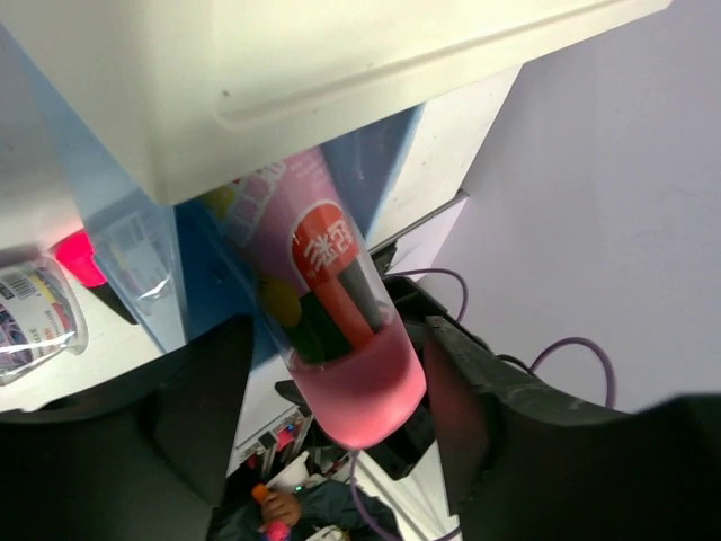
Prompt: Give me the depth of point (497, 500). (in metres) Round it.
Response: It's 0.07m away.

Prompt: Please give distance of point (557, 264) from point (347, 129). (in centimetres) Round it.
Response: Best guess: 69cm.

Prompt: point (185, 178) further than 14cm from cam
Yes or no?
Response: No.

